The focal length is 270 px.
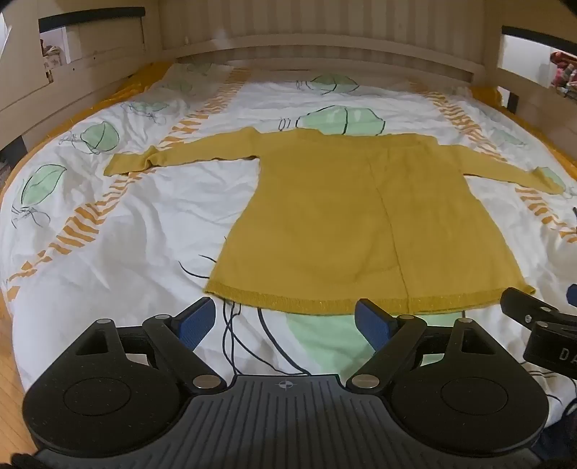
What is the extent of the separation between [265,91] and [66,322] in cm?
101.1

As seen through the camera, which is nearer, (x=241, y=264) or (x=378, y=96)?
(x=241, y=264)

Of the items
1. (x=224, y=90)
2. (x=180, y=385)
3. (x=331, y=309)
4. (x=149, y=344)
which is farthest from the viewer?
(x=224, y=90)

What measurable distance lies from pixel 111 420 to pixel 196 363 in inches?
1.24

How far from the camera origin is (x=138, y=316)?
22.0 centimetres

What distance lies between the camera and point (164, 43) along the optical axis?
1.119 metres

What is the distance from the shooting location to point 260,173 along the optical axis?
460mm

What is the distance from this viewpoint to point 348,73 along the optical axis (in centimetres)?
109.8

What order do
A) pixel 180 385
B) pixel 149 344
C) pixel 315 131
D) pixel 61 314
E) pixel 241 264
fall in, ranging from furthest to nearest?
1. pixel 315 131
2. pixel 241 264
3. pixel 61 314
4. pixel 149 344
5. pixel 180 385

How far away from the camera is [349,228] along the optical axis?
347mm

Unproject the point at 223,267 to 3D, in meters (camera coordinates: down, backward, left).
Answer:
(0.029, -0.303, 0.071)

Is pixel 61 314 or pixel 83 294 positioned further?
pixel 83 294

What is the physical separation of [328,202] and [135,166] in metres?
0.414

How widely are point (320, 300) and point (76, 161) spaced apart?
60.0 centimetres

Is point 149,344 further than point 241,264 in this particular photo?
No

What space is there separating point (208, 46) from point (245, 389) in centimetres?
158.7

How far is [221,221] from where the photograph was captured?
0.365 metres

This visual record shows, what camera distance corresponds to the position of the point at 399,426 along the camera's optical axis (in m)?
0.045

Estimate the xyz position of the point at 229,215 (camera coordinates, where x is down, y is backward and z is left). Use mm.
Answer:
(-38, -374, 79)

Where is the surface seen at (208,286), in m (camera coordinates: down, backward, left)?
(0.049, -0.284, 0.084)

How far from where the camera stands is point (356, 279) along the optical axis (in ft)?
0.946

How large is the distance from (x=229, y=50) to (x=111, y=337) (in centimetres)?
155.0

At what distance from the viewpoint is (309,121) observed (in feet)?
2.206
